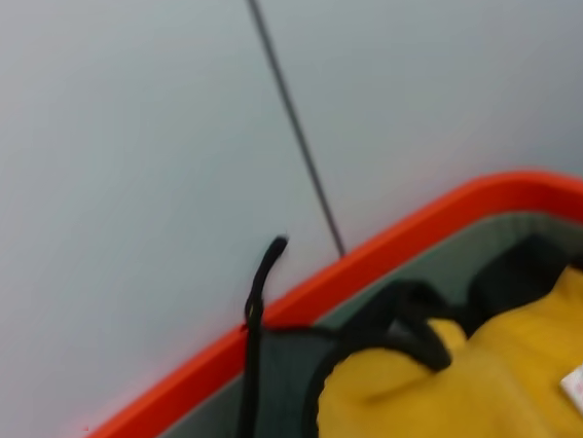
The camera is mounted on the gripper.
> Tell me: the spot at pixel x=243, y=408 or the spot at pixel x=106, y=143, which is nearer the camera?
the spot at pixel x=106, y=143
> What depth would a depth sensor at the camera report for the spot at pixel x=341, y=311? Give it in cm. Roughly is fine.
39 cm
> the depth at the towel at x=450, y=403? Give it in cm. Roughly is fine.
30 cm
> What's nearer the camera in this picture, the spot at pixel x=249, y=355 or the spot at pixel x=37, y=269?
the spot at pixel x=37, y=269
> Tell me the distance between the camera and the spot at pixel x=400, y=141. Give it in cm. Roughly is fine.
38 cm
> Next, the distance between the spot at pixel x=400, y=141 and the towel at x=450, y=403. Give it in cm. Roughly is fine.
16 cm
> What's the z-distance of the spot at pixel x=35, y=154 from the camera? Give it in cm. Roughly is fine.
29 cm
